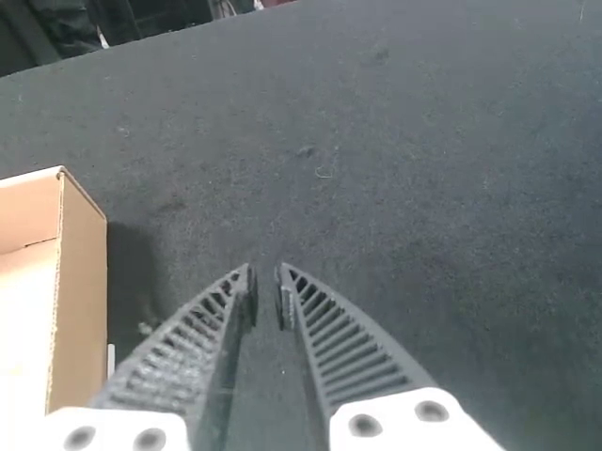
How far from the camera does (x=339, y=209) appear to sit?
25.3 centimetres

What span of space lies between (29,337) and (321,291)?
191 mm

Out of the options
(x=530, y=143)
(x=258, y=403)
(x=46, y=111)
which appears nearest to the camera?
(x=258, y=403)

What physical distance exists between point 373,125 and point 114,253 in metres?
0.18

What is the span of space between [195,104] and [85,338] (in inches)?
7.52

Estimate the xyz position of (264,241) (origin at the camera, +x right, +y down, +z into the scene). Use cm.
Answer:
(-1.8, 1.2, 24.7)

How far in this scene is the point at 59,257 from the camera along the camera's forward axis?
0.640 feet

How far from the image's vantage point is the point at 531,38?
1.029 feet

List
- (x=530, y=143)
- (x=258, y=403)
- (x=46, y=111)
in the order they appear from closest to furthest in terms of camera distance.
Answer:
(x=258, y=403) → (x=530, y=143) → (x=46, y=111)

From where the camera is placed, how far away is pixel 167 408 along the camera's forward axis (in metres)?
0.08

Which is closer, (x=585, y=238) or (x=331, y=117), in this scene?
(x=585, y=238)

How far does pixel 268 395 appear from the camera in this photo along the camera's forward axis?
0.20 meters

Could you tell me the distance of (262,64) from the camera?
0.34 metres

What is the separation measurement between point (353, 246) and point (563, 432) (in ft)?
0.41

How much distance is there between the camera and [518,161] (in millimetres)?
255

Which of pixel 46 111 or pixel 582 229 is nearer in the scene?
pixel 582 229

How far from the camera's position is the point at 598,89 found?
10.91 inches

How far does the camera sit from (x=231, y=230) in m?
0.25

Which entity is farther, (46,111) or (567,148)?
(46,111)

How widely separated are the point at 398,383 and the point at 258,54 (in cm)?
31.4

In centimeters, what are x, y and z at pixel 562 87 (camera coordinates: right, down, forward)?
(17.7, -8.8, 28.3)

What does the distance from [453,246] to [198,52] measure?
0.26 metres

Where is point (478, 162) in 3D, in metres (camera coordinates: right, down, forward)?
(0.110, -0.036, 0.258)
